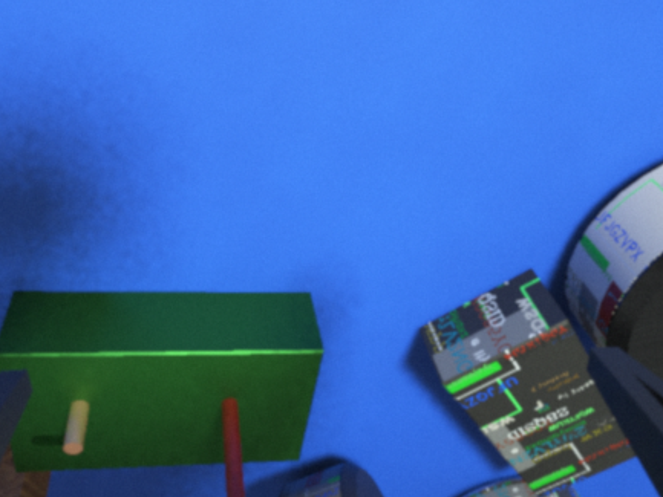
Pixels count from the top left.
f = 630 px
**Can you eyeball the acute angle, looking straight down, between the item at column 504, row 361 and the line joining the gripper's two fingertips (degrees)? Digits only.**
59

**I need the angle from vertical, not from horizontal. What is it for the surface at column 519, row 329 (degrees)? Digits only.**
0

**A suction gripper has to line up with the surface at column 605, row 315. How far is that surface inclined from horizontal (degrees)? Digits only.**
89

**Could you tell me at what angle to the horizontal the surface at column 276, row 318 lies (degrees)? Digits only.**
90

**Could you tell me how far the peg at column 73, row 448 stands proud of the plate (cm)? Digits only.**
1.4

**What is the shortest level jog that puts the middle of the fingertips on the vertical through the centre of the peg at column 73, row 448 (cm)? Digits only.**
10.0

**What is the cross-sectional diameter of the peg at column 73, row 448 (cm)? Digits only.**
0.5

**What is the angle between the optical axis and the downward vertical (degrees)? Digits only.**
41

